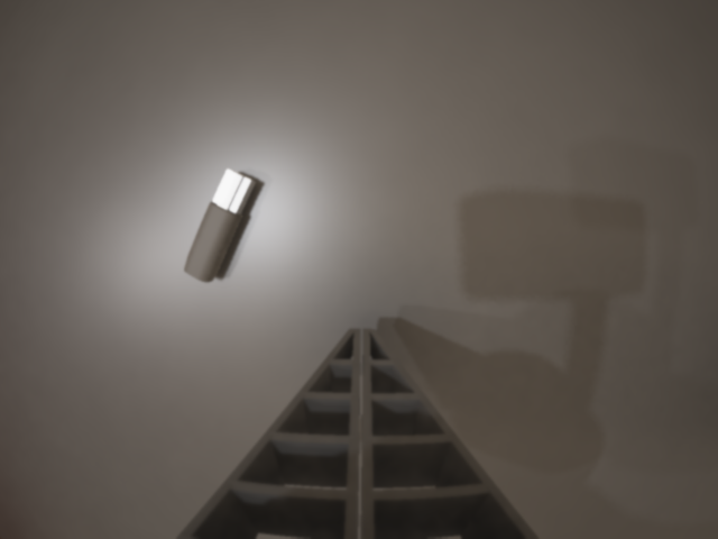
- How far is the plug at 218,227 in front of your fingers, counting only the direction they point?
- 2.8 centimeters.
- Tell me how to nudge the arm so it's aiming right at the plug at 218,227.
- Left 5.8 centimeters; up 3.1 centimeters.
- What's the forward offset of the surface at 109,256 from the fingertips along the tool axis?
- 3.7 centimeters.
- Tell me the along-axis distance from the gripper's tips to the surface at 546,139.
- 5.3 centimeters.
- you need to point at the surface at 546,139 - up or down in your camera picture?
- Up.
